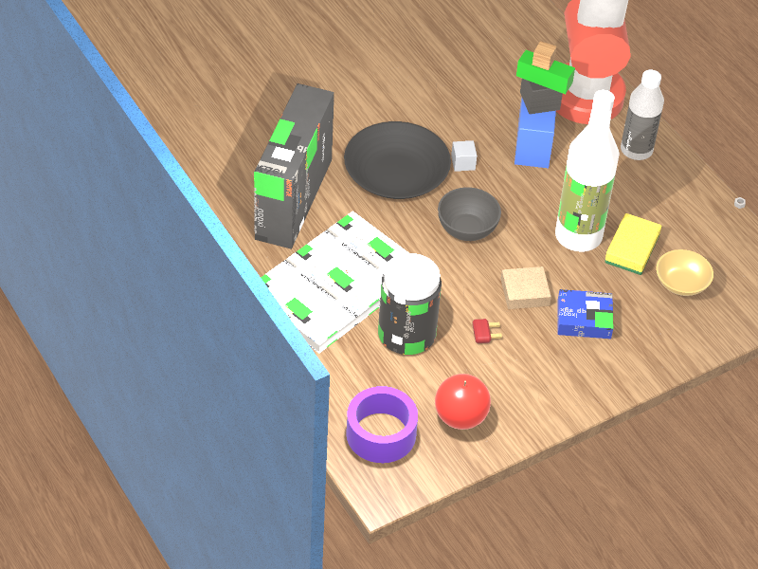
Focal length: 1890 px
Measured point to point, the charger at (484, 331) and the bowl at (397, 159) are 0.39 m apart.
The z-distance from the camera to the cube at (463, 156) is 3.07 m.
From where the picture was taken, the point at (332, 298) is about 2.88 m away.
The depth of the bowl at (397, 159) is 3.10 m.
Measured from the camera, the point at (344, 521) is 3.44 m away.
In the real scene, the cube at (463, 156) and the block at (545, 77) are separated by 0.18 m, point to point.
